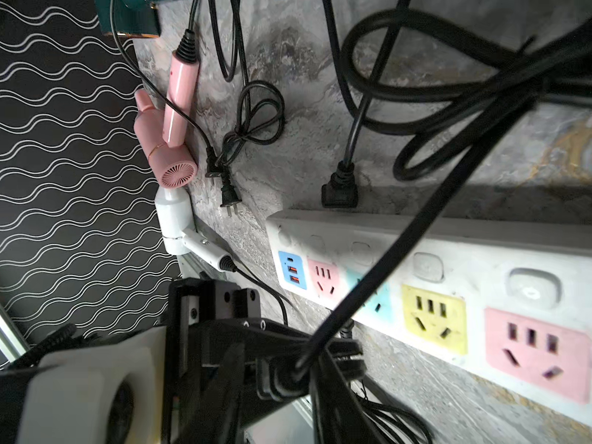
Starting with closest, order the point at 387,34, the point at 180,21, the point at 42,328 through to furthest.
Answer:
the point at 387,34 → the point at 180,21 → the point at 42,328

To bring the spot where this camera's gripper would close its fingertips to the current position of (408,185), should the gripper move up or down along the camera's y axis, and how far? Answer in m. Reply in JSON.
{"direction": "up", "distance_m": 0.071}

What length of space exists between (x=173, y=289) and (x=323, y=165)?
0.479 feet

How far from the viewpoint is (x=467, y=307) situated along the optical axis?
13.8 centimetres

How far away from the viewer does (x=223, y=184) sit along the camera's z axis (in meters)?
0.334

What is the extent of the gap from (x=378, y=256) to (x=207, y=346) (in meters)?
0.114

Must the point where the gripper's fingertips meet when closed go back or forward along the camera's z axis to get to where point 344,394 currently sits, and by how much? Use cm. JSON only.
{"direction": "back", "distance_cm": 2.6}

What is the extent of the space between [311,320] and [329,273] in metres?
0.121

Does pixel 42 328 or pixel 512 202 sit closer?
pixel 512 202

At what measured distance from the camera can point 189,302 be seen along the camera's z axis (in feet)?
0.442

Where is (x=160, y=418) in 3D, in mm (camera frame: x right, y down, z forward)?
(-62, 84, 111)

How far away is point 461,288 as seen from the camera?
0.450ft

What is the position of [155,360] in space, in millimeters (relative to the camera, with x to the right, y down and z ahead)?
(-67, 62, 115)

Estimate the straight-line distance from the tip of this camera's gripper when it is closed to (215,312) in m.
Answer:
0.061

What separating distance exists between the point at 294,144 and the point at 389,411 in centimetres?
24.9

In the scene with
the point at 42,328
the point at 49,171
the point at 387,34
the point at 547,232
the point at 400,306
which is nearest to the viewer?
the point at 547,232

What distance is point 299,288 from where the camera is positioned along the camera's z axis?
24.9 cm

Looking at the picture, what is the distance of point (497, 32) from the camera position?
0.118 metres

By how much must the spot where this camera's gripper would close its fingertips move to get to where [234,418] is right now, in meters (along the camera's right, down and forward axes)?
(-0.013, 0.009, -0.017)

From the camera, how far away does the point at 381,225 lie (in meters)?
0.165

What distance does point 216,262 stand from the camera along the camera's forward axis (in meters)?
0.409

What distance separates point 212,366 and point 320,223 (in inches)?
4.61

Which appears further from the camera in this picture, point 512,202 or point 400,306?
point 400,306

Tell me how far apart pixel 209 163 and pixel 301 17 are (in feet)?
0.667

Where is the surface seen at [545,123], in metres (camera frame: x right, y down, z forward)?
(0.110, -0.041, 0.118)

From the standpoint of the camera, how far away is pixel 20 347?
1.716 feet
